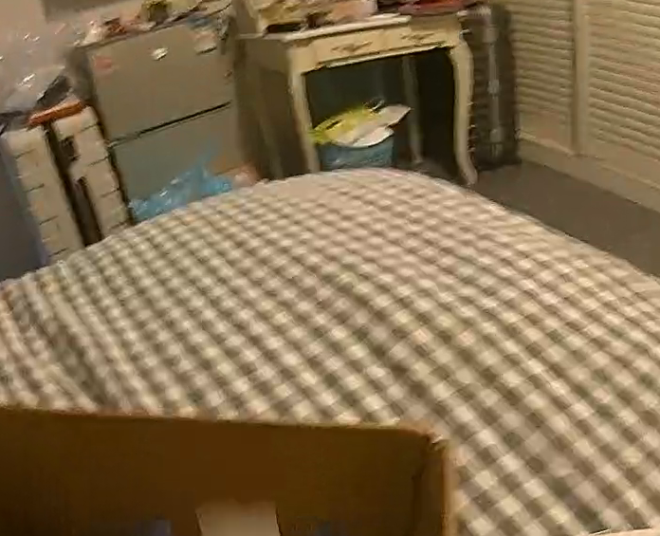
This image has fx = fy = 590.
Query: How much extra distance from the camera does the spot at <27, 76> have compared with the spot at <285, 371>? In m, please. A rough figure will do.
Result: ~1.13 m
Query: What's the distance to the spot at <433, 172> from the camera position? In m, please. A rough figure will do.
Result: ~2.41 m
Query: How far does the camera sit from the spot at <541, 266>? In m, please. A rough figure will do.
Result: ~0.42 m
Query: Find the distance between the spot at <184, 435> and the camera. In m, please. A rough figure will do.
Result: ~0.21 m
